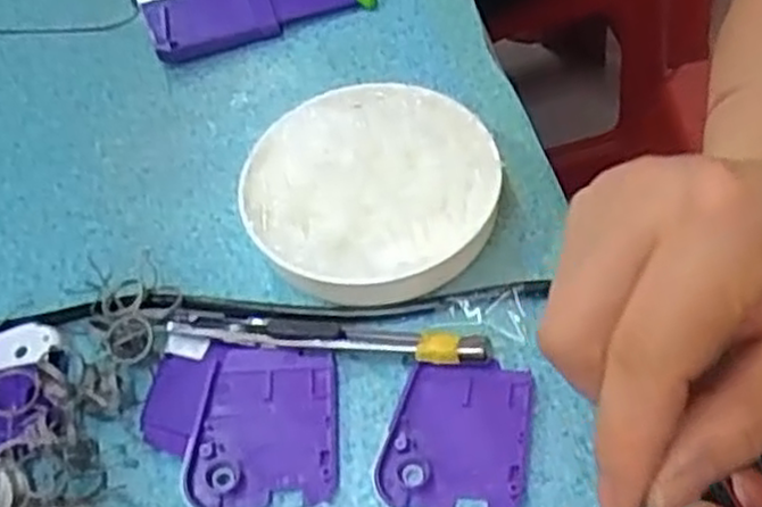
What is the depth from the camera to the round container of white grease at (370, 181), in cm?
35.6
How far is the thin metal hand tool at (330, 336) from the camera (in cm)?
32.6
